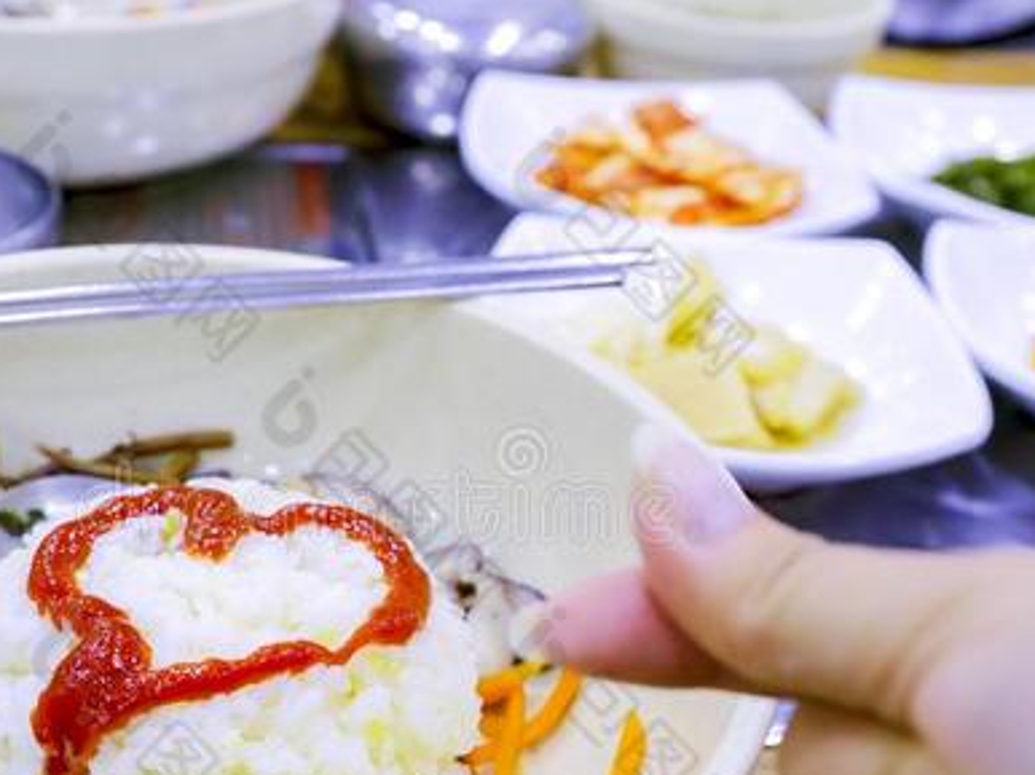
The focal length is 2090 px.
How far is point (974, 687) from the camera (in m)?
0.249
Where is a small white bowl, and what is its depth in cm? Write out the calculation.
Location: (819, 317)
Endpoints: (502, 237), (990, 414)
Apparent size = sqrt((990 - 502)**2 + (414 - 237)**2) = 519 px
True size ~ 13.2 cm
Depth = focal length * true size / apparent size = 2090 * 13.2 / 519 = 53.2 cm
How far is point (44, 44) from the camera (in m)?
0.566
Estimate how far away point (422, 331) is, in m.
0.445
